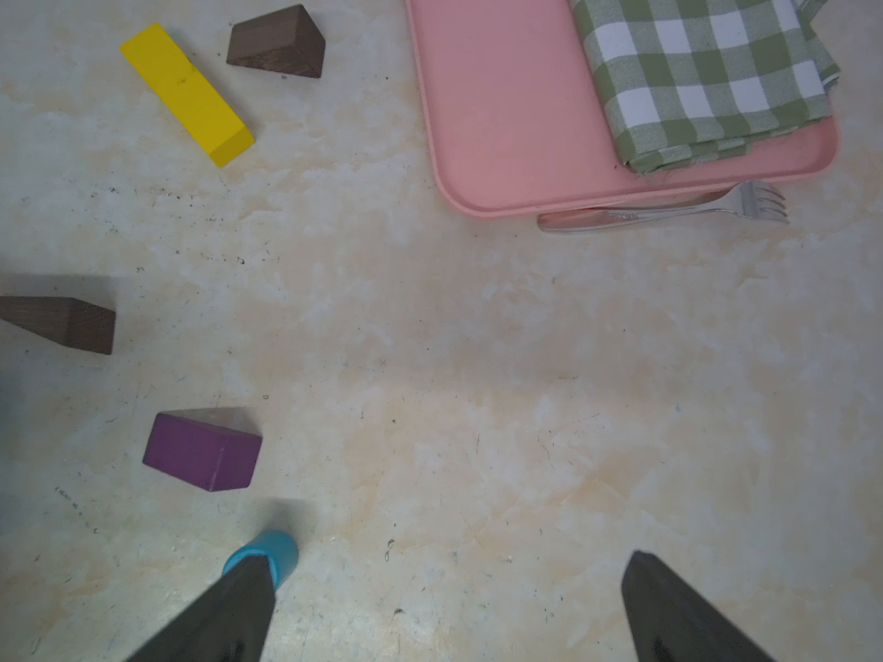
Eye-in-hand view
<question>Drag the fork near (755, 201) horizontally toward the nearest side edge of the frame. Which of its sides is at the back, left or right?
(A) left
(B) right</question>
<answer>A</answer>
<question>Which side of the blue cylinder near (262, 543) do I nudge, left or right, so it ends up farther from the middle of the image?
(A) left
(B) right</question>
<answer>B</answer>
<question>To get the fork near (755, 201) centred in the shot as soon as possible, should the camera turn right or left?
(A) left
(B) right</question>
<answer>B</answer>
